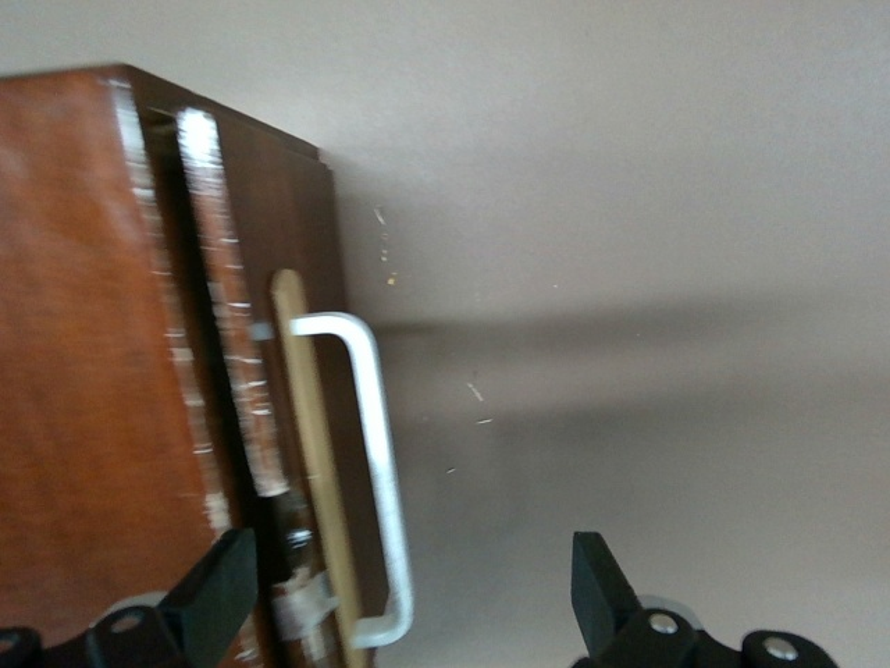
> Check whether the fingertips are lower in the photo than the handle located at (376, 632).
no
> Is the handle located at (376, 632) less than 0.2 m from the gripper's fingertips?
yes
